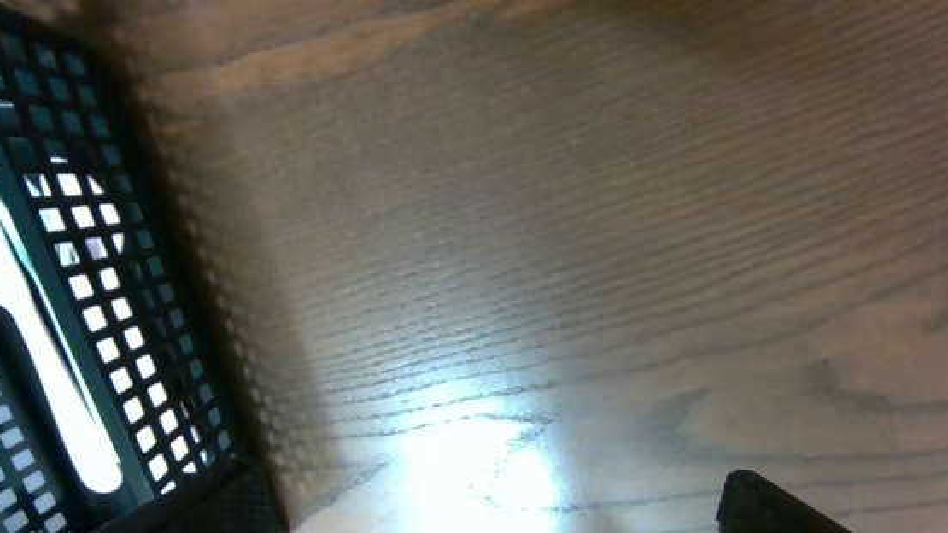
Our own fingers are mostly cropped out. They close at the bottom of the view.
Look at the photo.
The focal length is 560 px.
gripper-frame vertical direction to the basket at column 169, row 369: down
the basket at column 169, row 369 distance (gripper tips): 19 cm
